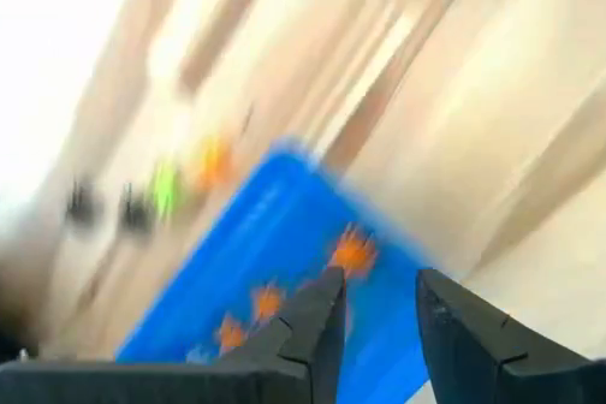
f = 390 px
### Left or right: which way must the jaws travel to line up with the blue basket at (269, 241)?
Left for the blue basket at (269, 241).

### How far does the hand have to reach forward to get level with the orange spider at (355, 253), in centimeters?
About 9.9 cm.

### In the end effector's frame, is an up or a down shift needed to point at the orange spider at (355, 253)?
You'd move down.

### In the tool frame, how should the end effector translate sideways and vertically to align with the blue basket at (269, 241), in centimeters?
It's 5.5 cm to the left and 3.2 cm down in the gripper's frame.

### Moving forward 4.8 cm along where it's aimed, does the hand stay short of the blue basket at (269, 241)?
yes

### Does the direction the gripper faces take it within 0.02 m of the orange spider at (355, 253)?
no

